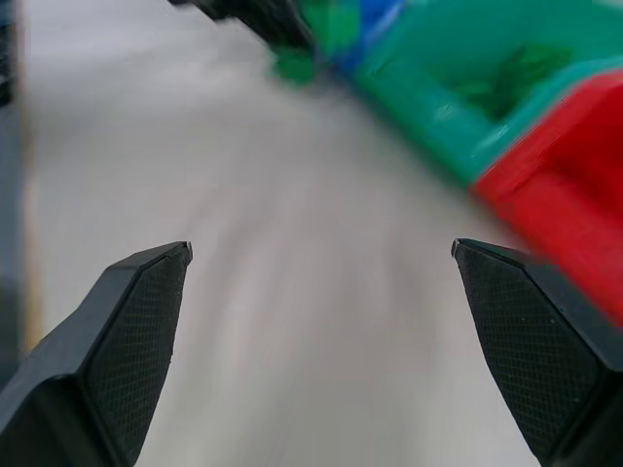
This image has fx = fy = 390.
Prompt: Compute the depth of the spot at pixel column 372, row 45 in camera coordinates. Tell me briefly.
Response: The spot at pixel column 372, row 45 has a depth from the camera of 9.8 inches.

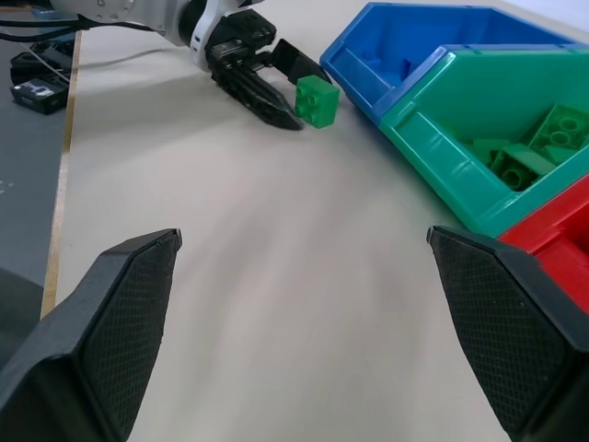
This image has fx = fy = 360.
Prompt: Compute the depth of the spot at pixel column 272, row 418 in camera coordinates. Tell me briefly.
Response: The spot at pixel column 272, row 418 has a depth from the camera of 5.6 inches.

